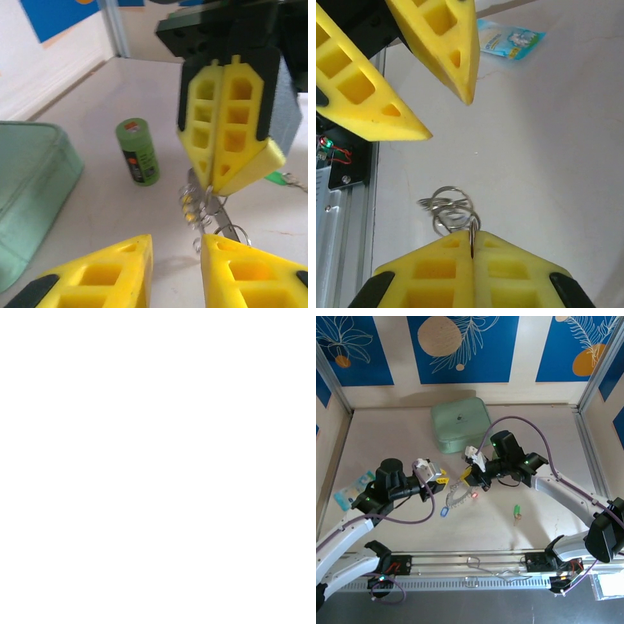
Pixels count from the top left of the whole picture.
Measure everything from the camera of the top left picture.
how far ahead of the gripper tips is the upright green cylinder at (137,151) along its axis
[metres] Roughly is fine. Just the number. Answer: 0.26
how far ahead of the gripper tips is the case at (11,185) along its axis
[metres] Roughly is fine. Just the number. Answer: 0.22
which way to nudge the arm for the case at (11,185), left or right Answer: left
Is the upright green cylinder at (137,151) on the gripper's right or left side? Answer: left
